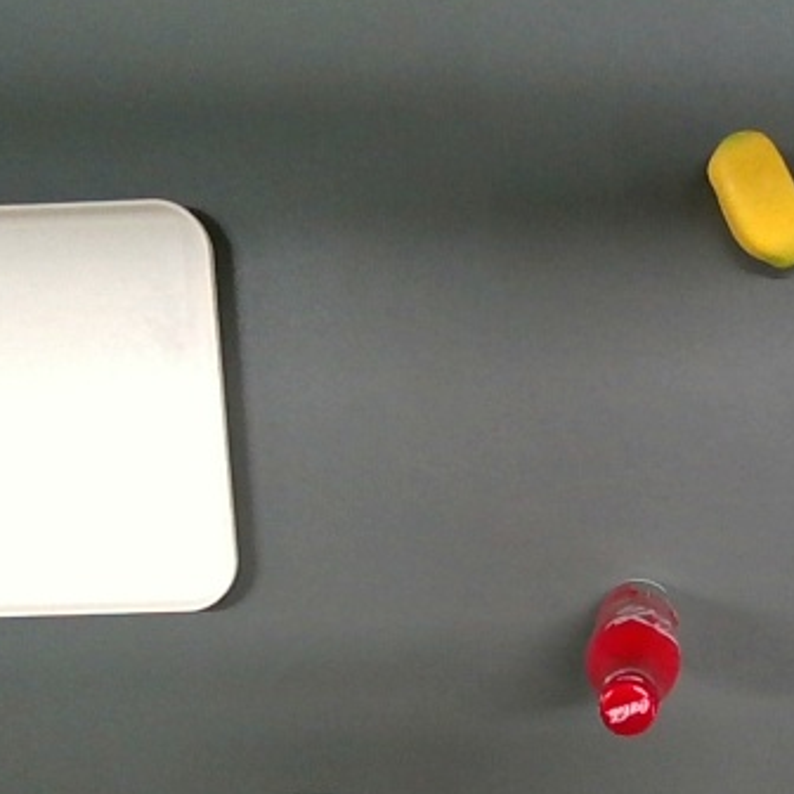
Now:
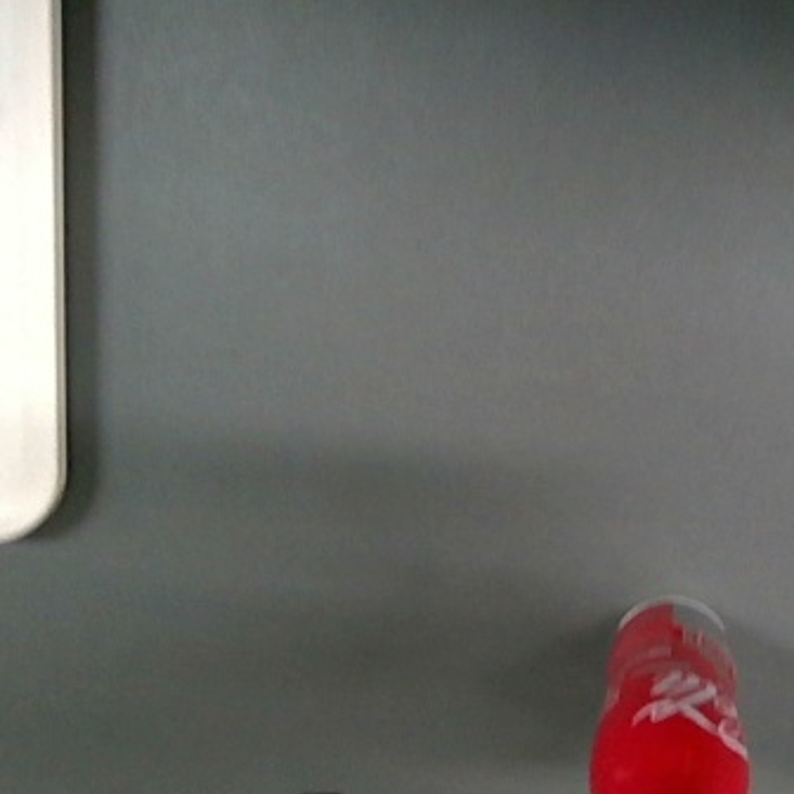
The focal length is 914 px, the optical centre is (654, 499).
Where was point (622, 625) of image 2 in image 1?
[600, 601]
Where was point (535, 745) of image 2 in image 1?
[559, 694]
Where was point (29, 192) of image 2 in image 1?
[203, 391]
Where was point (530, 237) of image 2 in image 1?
[508, 368]
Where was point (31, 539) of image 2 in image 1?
[219, 607]
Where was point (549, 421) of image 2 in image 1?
[536, 479]
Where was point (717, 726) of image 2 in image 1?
[654, 624]
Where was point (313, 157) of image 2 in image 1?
[370, 342]
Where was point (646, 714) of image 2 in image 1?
[612, 625]
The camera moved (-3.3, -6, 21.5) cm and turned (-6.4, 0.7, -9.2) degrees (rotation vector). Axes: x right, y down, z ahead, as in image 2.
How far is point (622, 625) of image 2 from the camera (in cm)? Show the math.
In image 1: (600, 601)
Lens distortion: small
Corrected for the turn = (600, 601) rotated by (6.4, -0.7, 9.2) degrees = (582, 488)
Disparity in y = 488 − 625 = -137 px
Pixels from centre = 488 − 499 = -11 px
Depth = (focal length × move down − pixels from centre × move ahead) / disparity = (914 × (-6) − (-11) × 21.5) / (-137) = (-5484 − (-236.5)) / (-137) = -5247.5 / (-137) = 38.3 cm
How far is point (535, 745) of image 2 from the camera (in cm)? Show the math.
In image 1: (559, 694)
Lens distortion: small
Corrected for the turn = (559, 694) rotated by (6.4, -0.7, 9.2) degrees = (528, 572)
Disparity in y = 572 − 745 = -173 px
Pixels from centre = 572 − 499 = 73 px
Depth = (focal length × move down − pixels from centre × move ahead) / disparity = (914 × (-6) − 73 × 21.5) / (-173) = (-5484 − 1569.5) / (-173) = -7053.5 / (-173) = 40.8 cm
